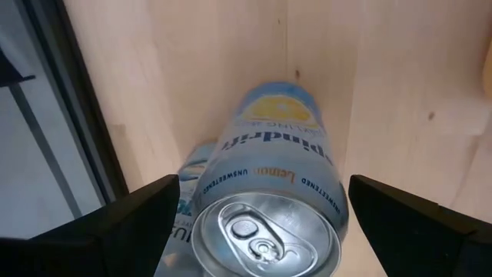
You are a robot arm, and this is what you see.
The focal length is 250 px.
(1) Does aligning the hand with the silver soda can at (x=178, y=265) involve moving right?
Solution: No.
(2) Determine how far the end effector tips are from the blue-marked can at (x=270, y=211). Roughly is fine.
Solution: The gap between the jaw tips and the blue-marked can at (x=270, y=211) is about 0.03 meters.
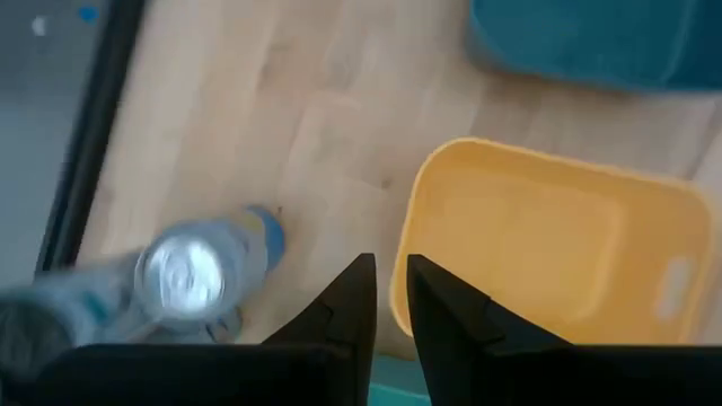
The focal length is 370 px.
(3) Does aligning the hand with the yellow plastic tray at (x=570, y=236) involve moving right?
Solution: Yes.
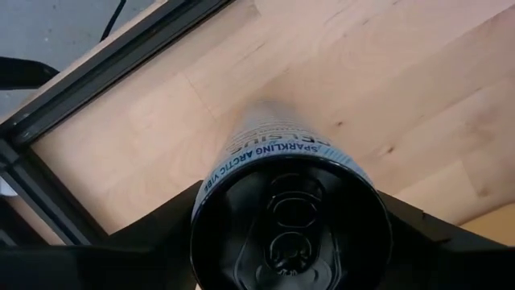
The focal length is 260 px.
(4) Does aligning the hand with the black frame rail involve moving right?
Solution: No.
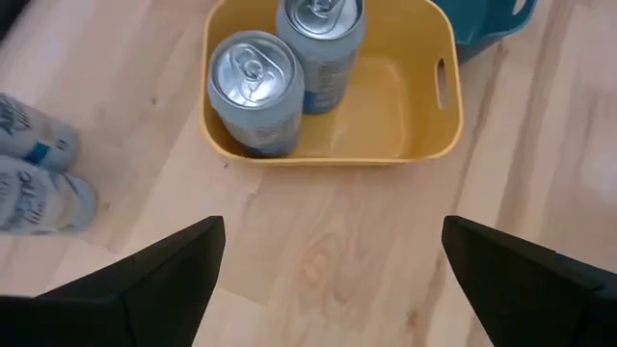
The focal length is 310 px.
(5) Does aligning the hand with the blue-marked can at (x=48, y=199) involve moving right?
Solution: No.
